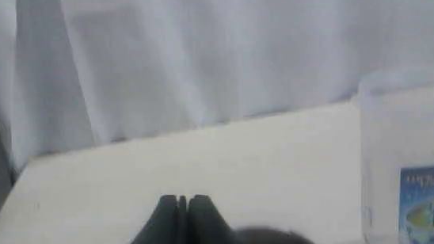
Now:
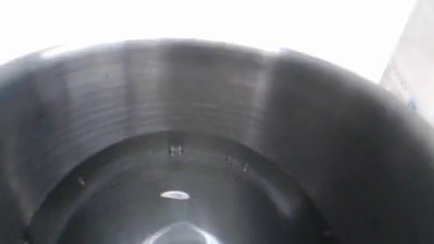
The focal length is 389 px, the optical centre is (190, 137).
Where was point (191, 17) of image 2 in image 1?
[262, 170]
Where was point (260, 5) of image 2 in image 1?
[306, 158]
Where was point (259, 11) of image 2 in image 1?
[305, 162]
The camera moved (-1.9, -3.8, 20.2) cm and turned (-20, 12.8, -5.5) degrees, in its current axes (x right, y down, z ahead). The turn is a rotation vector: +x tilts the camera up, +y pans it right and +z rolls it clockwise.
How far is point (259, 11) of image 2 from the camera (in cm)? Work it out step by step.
Match in image 1: (305, 162)
Lens distortion: small
With the camera's turn undone = (305, 162) rotated by (20, -12.8, 5.5) degrees = (220, 31)
Disparity in x = 220 − 259 = -39 px
Pixels from centre = 220 − 190 = 30 px
Depth = (focal length × move right − pixels from centre × move ahead) ÷ disparity = (389 × (-1.9) − 30 × 20.2) ÷ (-39) = (-739.1 − 606) ÷ (-39) = -1345.1 ÷ (-39) = 34.5 cm
